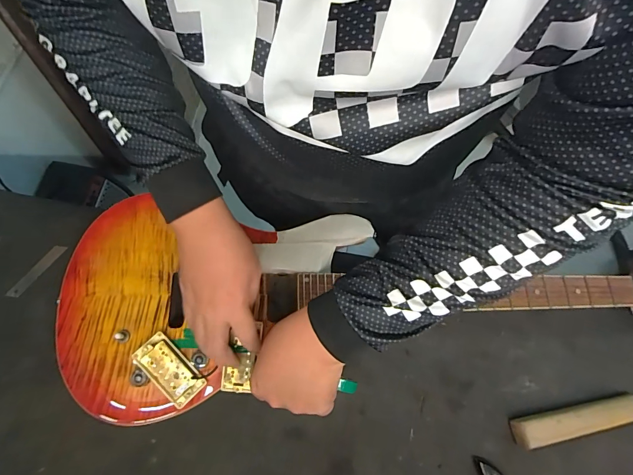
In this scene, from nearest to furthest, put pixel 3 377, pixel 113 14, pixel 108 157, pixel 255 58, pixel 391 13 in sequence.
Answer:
pixel 391 13
pixel 255 58
pixel 113 14
pixel 3 377
pixel 108 157

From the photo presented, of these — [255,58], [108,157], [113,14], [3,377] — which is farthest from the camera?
[108,157]

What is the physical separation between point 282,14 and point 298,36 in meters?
0.017

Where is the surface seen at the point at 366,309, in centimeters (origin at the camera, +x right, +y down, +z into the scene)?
(4.2, 6.2, 31.1)

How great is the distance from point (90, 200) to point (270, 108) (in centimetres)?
112.3

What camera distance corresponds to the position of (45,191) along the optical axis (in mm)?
1072

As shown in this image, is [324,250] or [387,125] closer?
[387,125]

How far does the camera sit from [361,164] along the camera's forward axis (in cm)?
32.6

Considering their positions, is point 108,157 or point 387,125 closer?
point 387,125

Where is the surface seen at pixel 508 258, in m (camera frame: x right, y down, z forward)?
(0.138, 0.015, 0.268)

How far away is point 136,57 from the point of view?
334 mm

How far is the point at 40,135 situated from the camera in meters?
1.080

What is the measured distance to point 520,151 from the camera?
271 millimetres

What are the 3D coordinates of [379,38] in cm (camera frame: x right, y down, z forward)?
(3.3, -10.6, 19.3)

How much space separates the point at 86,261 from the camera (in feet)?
1.651

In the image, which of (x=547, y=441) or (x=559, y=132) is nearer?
(x=559, y=132)

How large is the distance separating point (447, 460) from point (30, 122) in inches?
52.61

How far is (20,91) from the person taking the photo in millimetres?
1003

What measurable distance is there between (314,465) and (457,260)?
365mm

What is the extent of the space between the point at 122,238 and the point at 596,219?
0.537 metres

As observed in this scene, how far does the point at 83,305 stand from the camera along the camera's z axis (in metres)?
0.483

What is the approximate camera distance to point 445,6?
170 millimetres

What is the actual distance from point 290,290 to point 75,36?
374 mm
